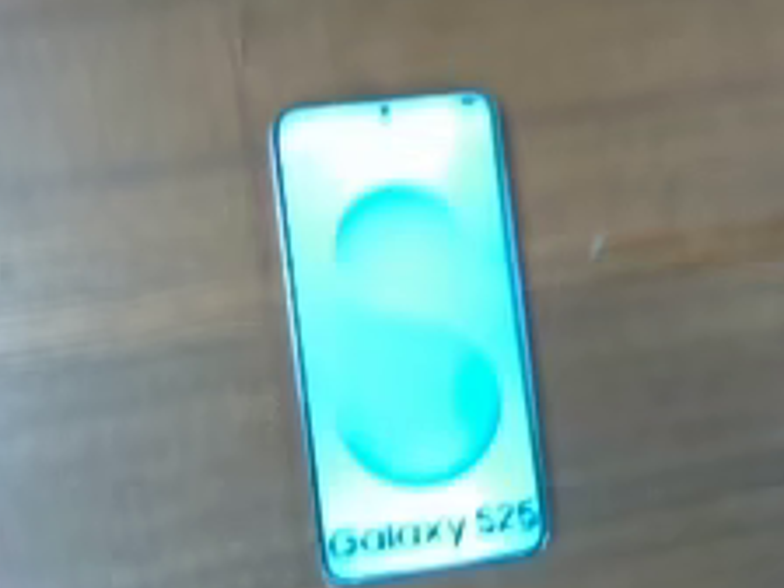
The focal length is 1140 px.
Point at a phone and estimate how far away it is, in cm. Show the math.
Location: (407, 306)
Endpoints: (384, 101), (435, 567)
Apparent span = √((435 − 384)² + (567 − 101)²) = 469 px
Physical span ≈ 14.5 cm
Distance = focal length × physical span ÷ apparent span = 1140 × 14.5 ÷ 469 = 35.2 cm
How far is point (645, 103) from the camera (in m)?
0.38
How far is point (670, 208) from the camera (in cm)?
37.5
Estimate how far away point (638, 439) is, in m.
0.37
